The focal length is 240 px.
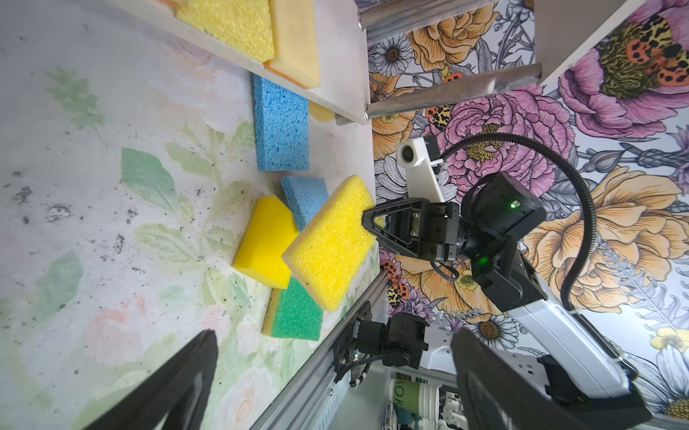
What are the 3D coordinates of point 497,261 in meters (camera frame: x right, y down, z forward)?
(0.212, 0.066, 0.319)

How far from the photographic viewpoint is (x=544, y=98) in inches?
24.41

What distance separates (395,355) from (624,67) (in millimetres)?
791

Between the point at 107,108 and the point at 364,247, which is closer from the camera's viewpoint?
the point at 107,108

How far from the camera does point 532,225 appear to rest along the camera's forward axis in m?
0.294

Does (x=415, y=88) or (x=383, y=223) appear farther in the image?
(x=415, y=88)

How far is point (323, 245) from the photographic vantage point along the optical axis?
226 millimetres

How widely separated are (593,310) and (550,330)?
0.476 metres

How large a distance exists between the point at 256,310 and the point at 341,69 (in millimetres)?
341

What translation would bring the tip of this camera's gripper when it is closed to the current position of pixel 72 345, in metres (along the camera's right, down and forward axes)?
(-0.163, 0.029, 0.053)

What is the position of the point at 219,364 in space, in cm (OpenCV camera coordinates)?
(-11.6, 14.5, 23.9)

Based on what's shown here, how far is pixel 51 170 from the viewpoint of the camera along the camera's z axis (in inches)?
5.64

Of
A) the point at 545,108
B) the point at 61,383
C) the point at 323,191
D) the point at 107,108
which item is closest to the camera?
the point at 61,383

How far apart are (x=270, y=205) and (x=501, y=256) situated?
30.1 cm

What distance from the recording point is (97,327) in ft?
0.521

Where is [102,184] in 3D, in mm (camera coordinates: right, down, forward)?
(-159, -15, 164)

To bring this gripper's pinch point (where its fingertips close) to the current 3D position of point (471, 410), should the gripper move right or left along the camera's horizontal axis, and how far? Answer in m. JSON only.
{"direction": "right", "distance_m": 0.047}

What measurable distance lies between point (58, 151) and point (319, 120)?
1.128 ft

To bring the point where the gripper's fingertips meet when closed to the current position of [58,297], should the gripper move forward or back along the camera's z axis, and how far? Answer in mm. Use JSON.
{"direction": "forward", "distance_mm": 49}

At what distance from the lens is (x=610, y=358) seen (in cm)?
31.4

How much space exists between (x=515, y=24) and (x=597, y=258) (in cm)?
60.0

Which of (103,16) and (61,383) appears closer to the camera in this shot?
(61,383)

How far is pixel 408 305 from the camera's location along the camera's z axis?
82.0cm

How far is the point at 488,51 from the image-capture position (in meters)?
0.666

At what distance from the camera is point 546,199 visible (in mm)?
634

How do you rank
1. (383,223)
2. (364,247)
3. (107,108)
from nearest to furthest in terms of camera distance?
(107,108) < (364,247) < (383,223)

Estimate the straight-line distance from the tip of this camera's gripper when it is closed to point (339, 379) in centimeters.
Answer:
41.9
